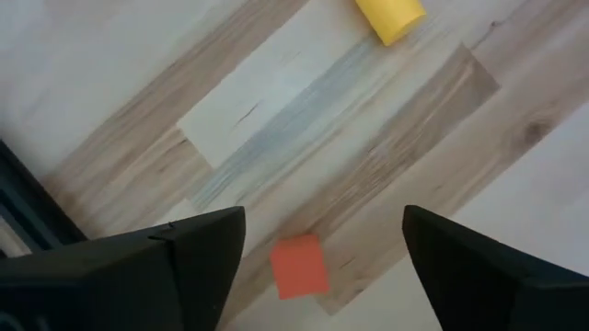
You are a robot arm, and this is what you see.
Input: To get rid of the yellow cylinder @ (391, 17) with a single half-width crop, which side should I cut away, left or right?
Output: right
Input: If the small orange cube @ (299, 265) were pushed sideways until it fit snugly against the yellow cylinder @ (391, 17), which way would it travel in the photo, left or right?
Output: right
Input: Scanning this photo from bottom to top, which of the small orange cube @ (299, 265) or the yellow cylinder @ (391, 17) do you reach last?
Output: the yellow cylinder
